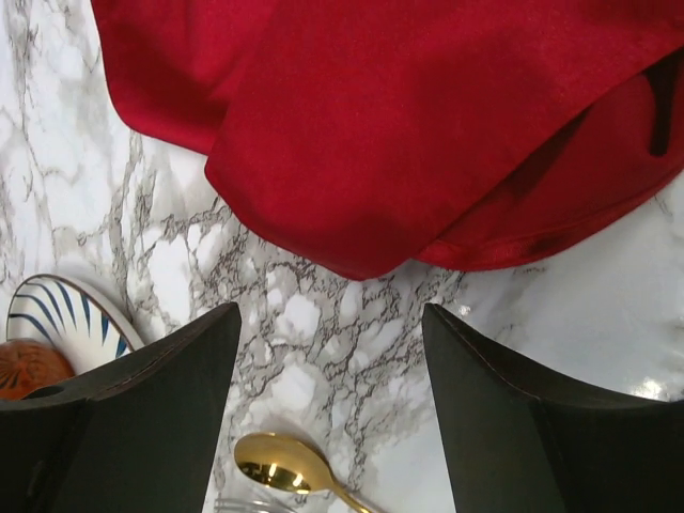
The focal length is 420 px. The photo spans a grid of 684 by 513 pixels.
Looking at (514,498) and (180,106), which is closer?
(514,498)

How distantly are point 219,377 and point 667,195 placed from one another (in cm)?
15.1

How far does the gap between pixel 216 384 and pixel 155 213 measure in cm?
16.3

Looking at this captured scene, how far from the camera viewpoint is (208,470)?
0.12 metres

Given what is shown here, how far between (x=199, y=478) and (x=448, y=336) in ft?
0.25

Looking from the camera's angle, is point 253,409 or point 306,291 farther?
point 253,409

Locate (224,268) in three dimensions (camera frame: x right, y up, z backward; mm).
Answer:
(-67, -4, -234)

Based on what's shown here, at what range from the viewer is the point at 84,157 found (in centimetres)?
27.6

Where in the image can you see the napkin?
(406, 119)

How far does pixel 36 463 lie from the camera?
0.181ft

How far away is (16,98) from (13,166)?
5.4cm

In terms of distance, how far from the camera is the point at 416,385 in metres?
0.19

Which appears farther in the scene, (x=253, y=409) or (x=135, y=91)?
(x=253, y=409)

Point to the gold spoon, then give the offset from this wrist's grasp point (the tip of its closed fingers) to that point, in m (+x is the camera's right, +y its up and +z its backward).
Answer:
[280, 463], offset (-0.028, -0.088, -0.071)

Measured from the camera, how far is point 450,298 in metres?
0.17

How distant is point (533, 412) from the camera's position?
0.197 feet

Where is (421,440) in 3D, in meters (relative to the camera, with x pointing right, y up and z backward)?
(0.036, -0.084, -0.196)

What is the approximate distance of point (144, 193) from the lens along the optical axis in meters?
0.25

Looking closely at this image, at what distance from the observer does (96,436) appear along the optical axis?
6.6cm
